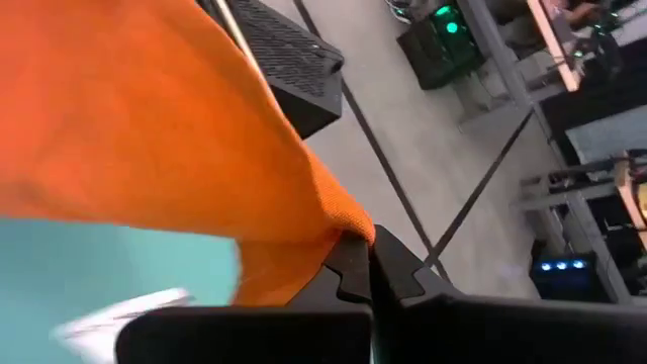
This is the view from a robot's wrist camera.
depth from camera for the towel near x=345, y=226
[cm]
10 cm
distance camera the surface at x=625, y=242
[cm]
270 cm
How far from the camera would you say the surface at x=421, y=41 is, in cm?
265 cm
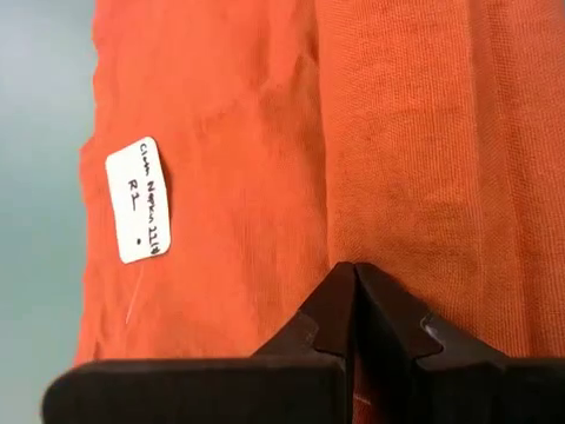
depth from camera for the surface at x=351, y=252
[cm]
12 cm
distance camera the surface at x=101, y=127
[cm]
23 cm
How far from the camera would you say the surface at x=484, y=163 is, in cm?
11 cm
